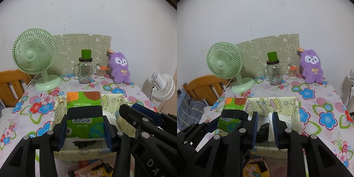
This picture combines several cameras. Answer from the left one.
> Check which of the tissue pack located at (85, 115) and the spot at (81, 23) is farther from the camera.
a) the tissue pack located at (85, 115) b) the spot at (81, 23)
b) the spot at (81, 23)
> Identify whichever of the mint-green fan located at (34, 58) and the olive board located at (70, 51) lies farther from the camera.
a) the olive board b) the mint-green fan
a) the olive board
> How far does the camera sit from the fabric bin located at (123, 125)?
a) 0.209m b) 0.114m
a) 0.209m
